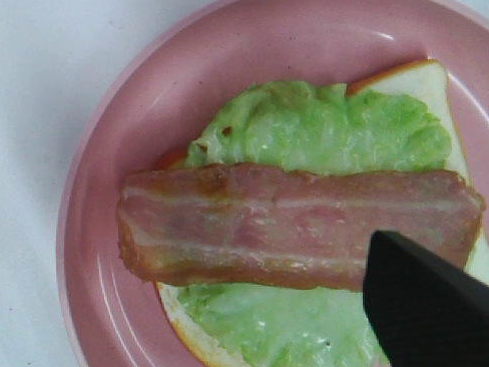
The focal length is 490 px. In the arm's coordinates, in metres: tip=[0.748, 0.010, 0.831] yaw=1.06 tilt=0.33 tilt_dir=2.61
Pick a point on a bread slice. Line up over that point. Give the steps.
Bread slice: pixel (422, 80)
Where the gripper would land: (172, 219)
Error right in the image ≈ 0.094 m
Error up in the image ≈ 0.053 m
Image right, in the arm's axes = (cos(yaw), sin(yaw)) = (cos(1.06), sin(1.06)) = (0.489, 0.872)
Image up, in the arm's axes = (-sin(yaw), cos(yaw)) = (-0.872, 0.489)
Move = error right × image right + error up × image up = 0.094 × (0.489, 0.872) + 0.053 × (-0.872, 0.489) = (0.000, 0.108) m
Target = tip + move = (0.748, 0.010) + (0.000, 0.108) = (0.748, 0.118) m
Length of the move = √(0.000² + 0.108²) = 0.108 m
Lined up before the move (within 0.02 m)? 0.108 ≥ 0.02, so no
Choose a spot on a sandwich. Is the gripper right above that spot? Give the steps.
Sandwich: pixel (249, 231)
Where the gripper would land: (172, 219)
Error right in the image ≈ 0.028 m
Error up in the image ≈ -0.004 m
Image right, in the arm's axes = (cos(yaw), sin(yaw)) = (cos(1.06), sin(1.06)) = (0.489, 0.872)
Image up, in the arm's axes = (-sin(yaw), cos(yaw)) = (-0.872, 0.489)
Move = error right × image right + error up × image up = 0.028 × (0.489, 0.872) + (-0.004) × (-0.872, 0.489) = (0.017, 0.022) m
Target = tip + move = (0.748, 0.010) + (0.017, 0.022) = (0.765, 0.032) m
Length of the move = √(0.017² + 0.022²) = 0.028 m
Lined up (within 0.02 m)? 0.028 ≥ 0.02, so no
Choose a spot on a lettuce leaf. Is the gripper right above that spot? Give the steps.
Lettuce leaf: pixel (313, 337)
Where the gripper would land: (172, 219)
Error right in the image ≈ 0.053 m
Error up in the image ≈ -0.044 m
Image right, in the arm's axes = (cos(yaw), sin(yaw)) = (cos(1.06), sin(1.06)) = (0.489, 0.872)
Image up, in the arm's axes = (-sin(yaw), cos(yaw)) = (-0.872, 0.489)
Move = error right × image right + error up × image up = 0.053 × (0.489, 0.872) + (-0.044) × (-0.872, 0.489) = (0.064, 0.025) m
Target = tip + move = (0.748, 0.010) + (0.064, 0.025) = (0.812, 0.035) m
Length of the move = √(0.064² + 0.025²) = 0.069 m
Lined up (within 0.02 m)? 0.069 ≥ 0.02, so no
